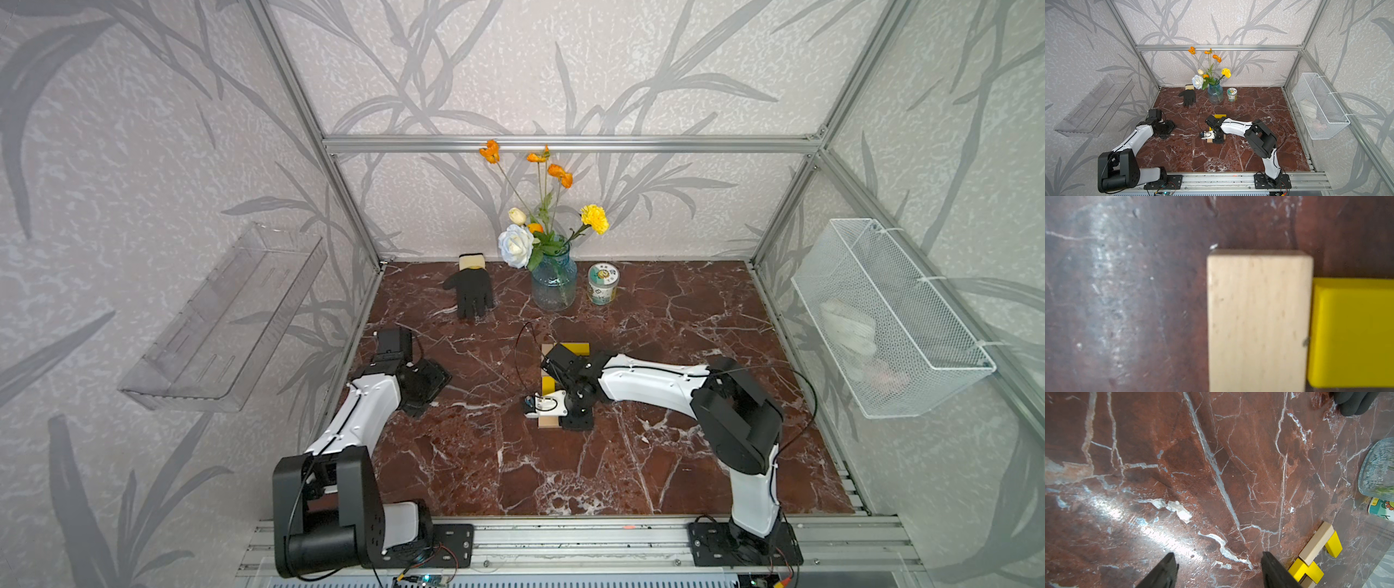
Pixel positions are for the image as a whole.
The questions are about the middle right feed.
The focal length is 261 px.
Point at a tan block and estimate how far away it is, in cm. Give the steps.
Position in the image: (1258, 325)
Opposite edges: (1208, 378), (1305, 378)
Span in pixels = 1305 − 1208 = 97 px
Real span ≈ 2.9 cm
Distance = focal length × real span ÷ span in pixels = 261 × 2.9 ÷ 97 = 7.8 cm
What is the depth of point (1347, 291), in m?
0.074
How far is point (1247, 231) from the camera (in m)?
0.083
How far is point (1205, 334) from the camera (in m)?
0.090
